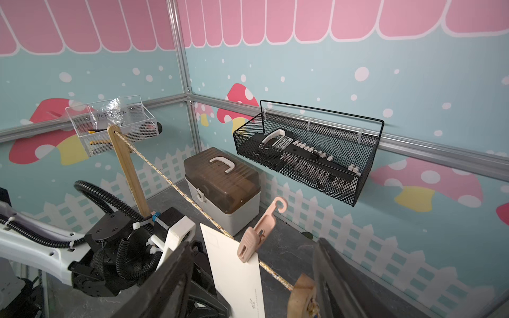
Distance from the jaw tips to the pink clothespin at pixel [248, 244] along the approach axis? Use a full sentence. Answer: The pink clothespin at pixel [248, 244] lies ahead of the gripper tips, along the gripper axis, by 5.4 cm.
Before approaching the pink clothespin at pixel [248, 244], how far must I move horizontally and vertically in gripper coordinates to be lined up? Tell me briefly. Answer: It's 0.3 cm to the left and 6.0 cm down.
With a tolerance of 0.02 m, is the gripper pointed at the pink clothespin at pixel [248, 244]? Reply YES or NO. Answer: NO
